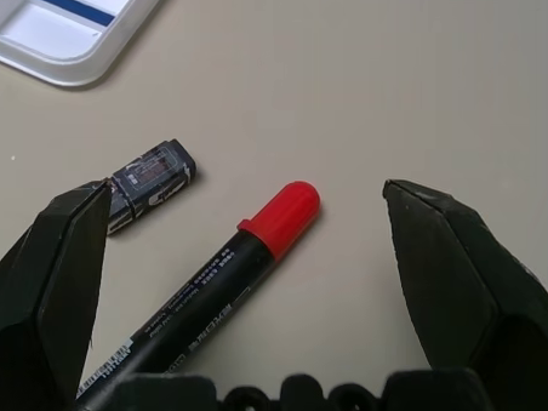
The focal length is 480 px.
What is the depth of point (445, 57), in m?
0.224
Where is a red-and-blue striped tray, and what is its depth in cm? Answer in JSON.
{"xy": [61, 30], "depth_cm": 22.9}
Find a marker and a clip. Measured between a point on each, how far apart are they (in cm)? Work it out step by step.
Marker: at (206, 294), depth ≈ 16.4 cm
Clip: at (150, 177), depth ≈ 18.5 cm
Offset in the image plane ≈ 4.5 cm
Depth offset = 18.5 - 16.4 = 2.1 cm
Total distance = √(offset in the image plane² + depth offset²) = √(4.5² + 2.1²) = 5.0 cm
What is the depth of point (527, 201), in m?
0.190
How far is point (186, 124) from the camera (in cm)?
20.7
